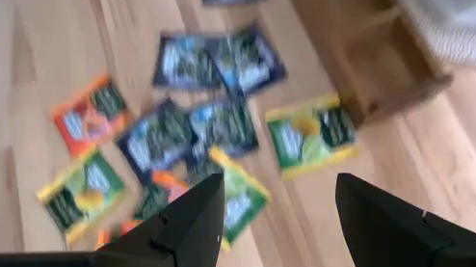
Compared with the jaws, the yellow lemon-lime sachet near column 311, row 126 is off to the right.
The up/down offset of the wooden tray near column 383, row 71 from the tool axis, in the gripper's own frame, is 0.2 inches up.
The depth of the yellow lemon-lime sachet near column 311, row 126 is 12.0 inches.
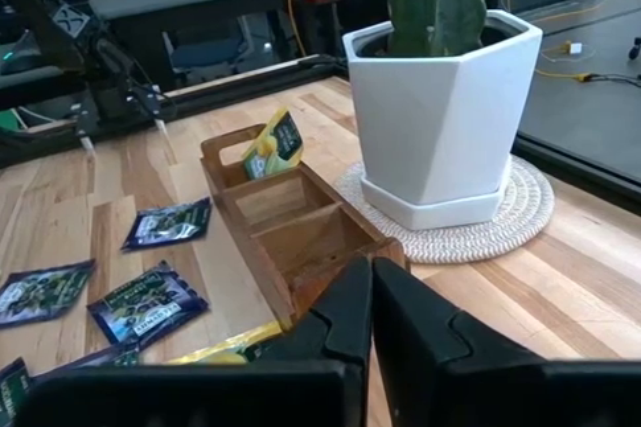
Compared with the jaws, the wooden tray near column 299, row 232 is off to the left.
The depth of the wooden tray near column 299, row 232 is 12.0 inches.
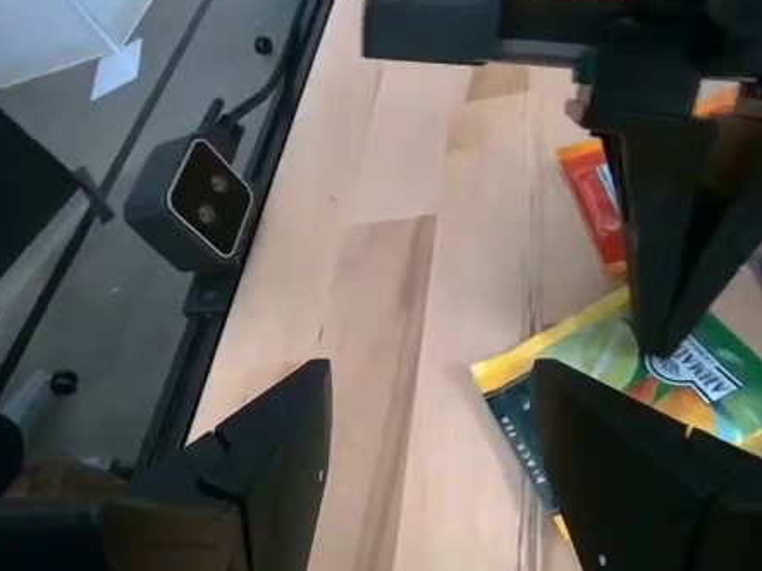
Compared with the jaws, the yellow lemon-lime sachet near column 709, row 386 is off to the right.
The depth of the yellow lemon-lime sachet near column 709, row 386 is 6.3 inches.
